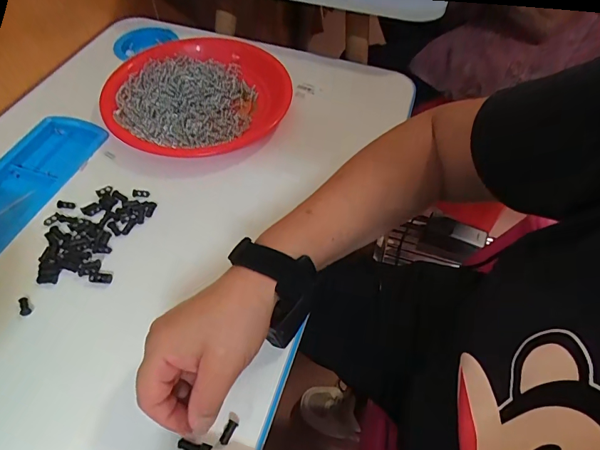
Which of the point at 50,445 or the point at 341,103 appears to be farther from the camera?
the point at 341,103

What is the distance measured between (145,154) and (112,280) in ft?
0.483

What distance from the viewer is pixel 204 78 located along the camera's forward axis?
20.56 inches

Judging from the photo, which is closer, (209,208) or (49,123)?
(209,208)

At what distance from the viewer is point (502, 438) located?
243mm

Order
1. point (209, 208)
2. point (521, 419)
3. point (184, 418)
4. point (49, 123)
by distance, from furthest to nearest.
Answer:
1. point (49, 123)
2. point (209, 208)
3. point (184, 418)
4. point (521, 419)

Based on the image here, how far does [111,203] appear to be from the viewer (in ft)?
1.355

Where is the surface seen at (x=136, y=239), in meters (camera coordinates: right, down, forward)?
(-0.162, 0.014, 0.392)

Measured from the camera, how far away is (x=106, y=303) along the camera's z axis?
1.155ft

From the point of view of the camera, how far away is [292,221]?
0.975 feet

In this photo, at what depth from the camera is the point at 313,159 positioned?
952 mm

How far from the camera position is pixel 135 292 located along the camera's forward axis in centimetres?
36.3

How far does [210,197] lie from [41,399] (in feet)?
0.737

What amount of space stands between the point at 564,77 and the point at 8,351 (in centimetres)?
47.2

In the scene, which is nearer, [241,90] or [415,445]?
[415,445]

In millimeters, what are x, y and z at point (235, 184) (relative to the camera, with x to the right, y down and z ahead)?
(-69, -43, 421)

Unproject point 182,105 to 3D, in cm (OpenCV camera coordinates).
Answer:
(-14.4, -14.7, 48.8)

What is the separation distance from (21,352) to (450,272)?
18.93 inches

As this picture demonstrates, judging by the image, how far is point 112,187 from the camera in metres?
0.424

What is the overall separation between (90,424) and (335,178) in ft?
0.879

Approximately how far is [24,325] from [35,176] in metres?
0.196

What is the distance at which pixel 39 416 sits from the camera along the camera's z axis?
298mm

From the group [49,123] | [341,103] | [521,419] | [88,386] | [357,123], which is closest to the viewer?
[521,419]
